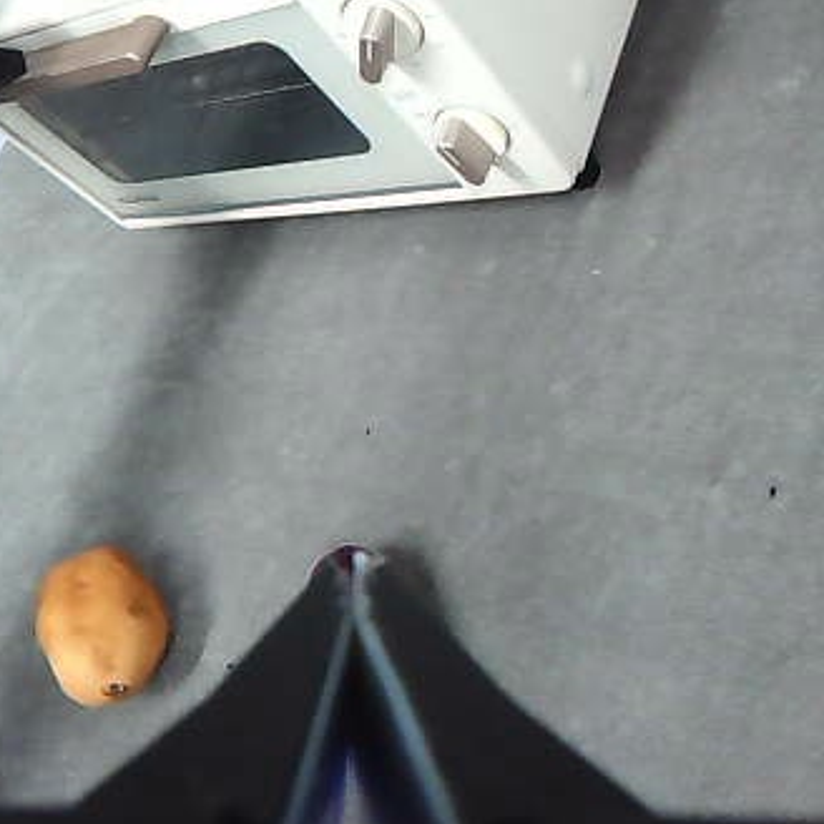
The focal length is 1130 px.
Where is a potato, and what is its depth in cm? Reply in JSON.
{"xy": [101, 611], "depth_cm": 57.3}
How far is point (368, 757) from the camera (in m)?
0.112
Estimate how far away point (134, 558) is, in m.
0.650
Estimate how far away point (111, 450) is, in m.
0.712
